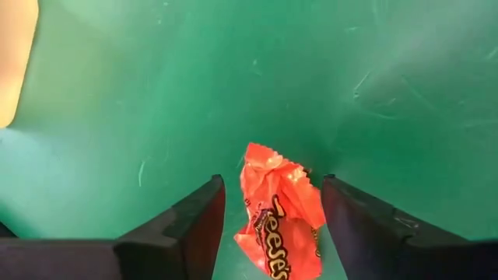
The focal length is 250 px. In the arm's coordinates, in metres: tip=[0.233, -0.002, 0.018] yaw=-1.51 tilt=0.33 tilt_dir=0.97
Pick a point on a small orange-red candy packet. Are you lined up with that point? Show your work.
Small orange-red candy packet: at (277, 240)
Spot straight below the gripper: (276, 182)
Error right in the image ≈ 0.001 m
Error up in the image ≈ -0.026 m
Image right, in the arm's axes = (cos(yaw), sin(yaw)) = (cos(-1.51), sin(-1.51)) = (0.061, -0.998)
Image up, in the arm's axes = (-sin(yaw), cos(yaw)) = (0.998, 0.061)
Move = error right * image right + error up * image up = 0.001 * (0.061, -0.998) + (-0.026) * (0.998, 0.061) = (-0.026, -0.003) m
Goal = tip + move = (0.233, -0.002) + (-0.026, -0.003) = (0.207, -0.005) m
Length of the move = sqrt((-0.026)^2 + (-0.003)^2) = 0.026 m
Lined up (within 0.02 m)? 0.026 >= 0.02, so no
